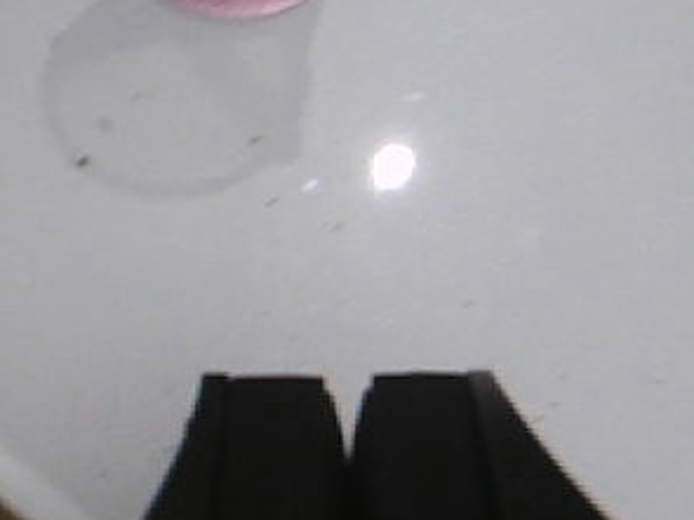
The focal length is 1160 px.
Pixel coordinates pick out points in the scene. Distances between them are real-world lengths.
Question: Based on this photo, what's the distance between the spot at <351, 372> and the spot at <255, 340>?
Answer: It comes to 31 millimeters.

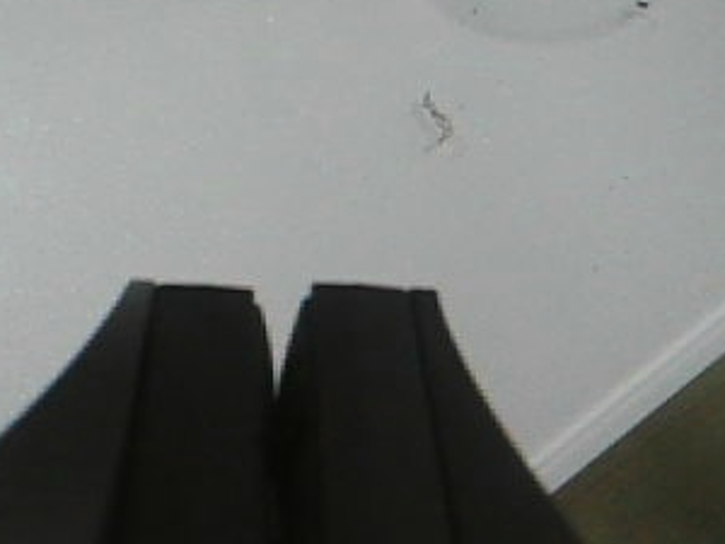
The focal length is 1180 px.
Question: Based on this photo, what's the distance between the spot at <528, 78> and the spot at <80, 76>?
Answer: It comes to 142 millimeters.

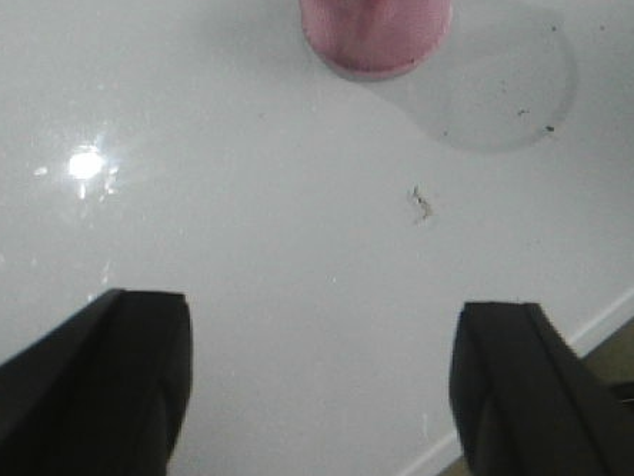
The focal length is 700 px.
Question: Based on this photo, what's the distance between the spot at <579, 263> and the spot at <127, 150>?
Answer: It comes to 236 millimeters.

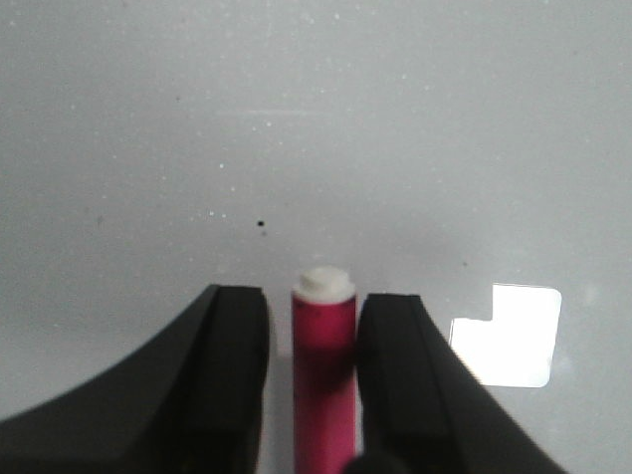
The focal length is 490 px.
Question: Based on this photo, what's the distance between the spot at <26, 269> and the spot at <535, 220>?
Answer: It comes to 134 millimeters.

